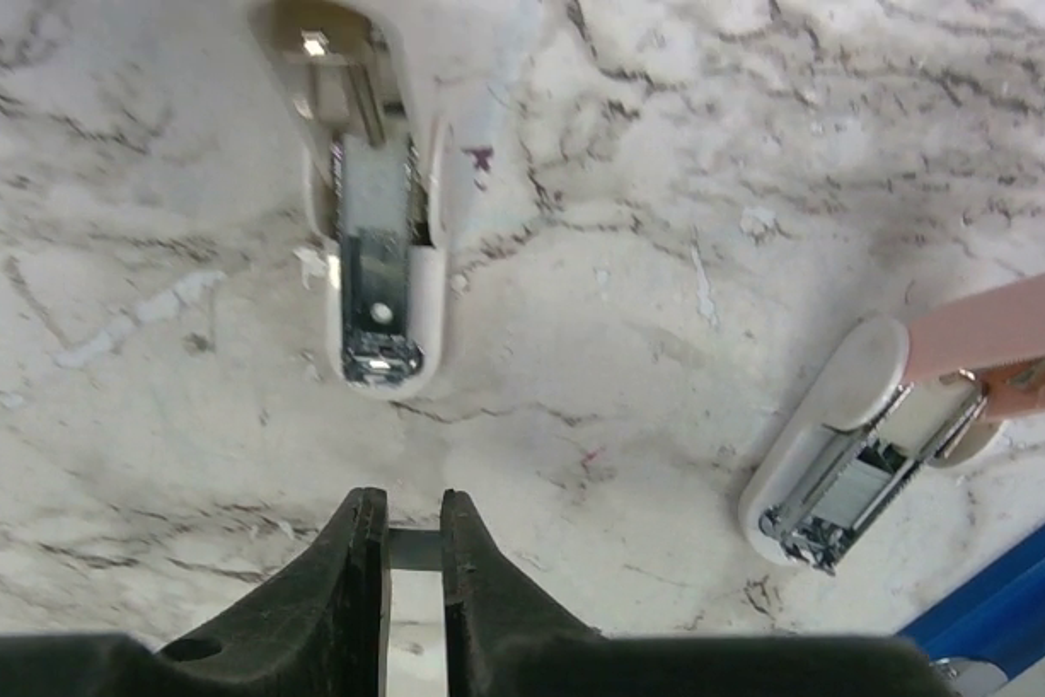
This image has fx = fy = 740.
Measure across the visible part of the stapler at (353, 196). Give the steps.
Physical size ≈ 3.1 cm
Edge pixels: (306, 207), (441, 176)
Size in pixels = sqrt((441 - 306)^2 + (207 - 176)^2) = 139 px
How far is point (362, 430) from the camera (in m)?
0.193
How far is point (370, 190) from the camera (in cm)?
14.7
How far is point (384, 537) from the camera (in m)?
0.121
